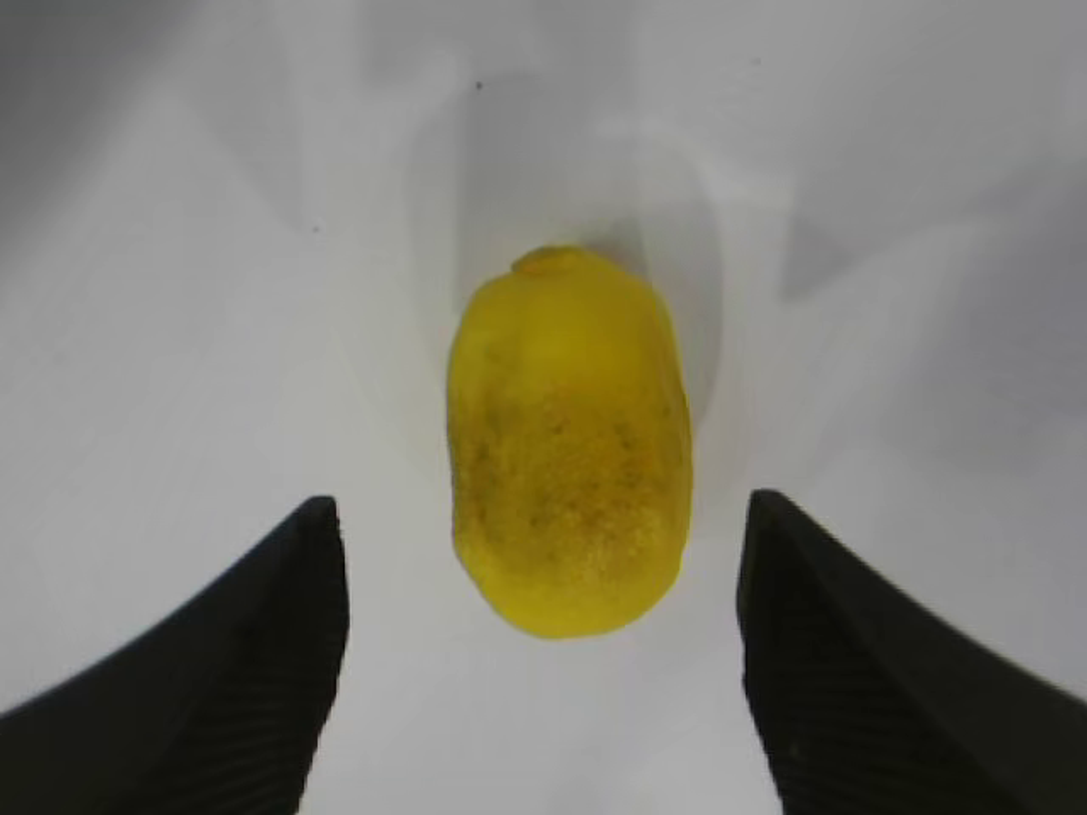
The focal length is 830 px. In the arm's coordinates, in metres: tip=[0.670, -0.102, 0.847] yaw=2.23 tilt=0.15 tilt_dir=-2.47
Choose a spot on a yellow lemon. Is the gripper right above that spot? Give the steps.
Yellow lemon: at (569, 442)
Where the gripper would land: (538, 531)
Offset right in the image ~ 0.005 m
Offset up in the image ~ 0.014 m
Image right, in the arm's axes = (cos(yaw), sin(yaw)) = (cos(2.23), sin(2.23)) = (-0.612, 0.790)
Image up, in the arm's axes = (-sin(yaw), cos(yaw)) = (-0.790, -0.612)
Move = offset right * image right + offset up * image up = 0.005 * (-0.612, 0.790) + 0.014 * (-0.790, -0.612) = (-0.014, -0.005) m
New position = tip + move = (0.670, -0.102) + (-0.014, -0.005) = (0.656, -0.107) m
Length of the move = sqrt((-0.014)**2 + (-0.005)**2) = 0.015 m
Lined up (within 0.02 m)? 0.015 < 0.02, so yes
